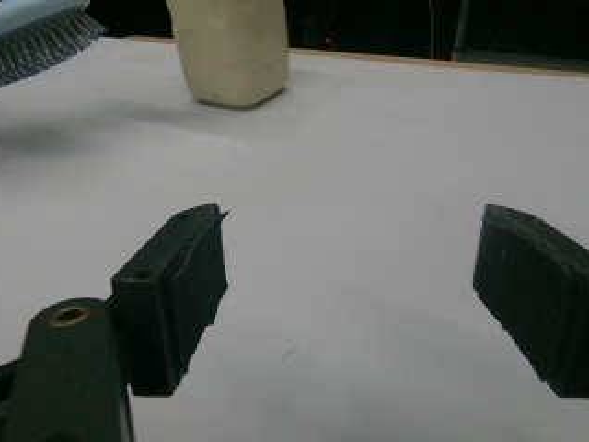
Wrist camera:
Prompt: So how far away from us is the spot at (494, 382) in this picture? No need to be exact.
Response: 14 centimeters

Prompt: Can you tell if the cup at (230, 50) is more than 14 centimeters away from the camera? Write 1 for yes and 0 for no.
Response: 1

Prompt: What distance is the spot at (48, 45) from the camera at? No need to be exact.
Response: 29 centimeters

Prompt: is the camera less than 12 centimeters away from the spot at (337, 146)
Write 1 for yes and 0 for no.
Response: 0

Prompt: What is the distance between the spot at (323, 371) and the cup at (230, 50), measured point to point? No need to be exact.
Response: 27 centimeters

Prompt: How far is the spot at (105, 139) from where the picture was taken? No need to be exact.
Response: 33 centimeters

